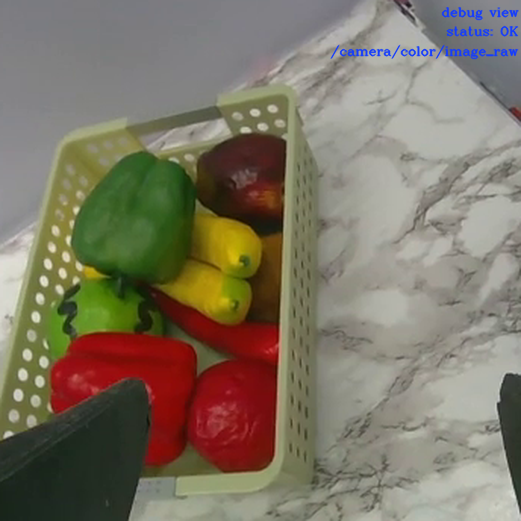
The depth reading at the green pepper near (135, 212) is 38.8 centimetres.
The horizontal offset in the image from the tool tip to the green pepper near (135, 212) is 13.0 centimetres left.
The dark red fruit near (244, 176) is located 31.9 centimetres from the end effector's fingertips.
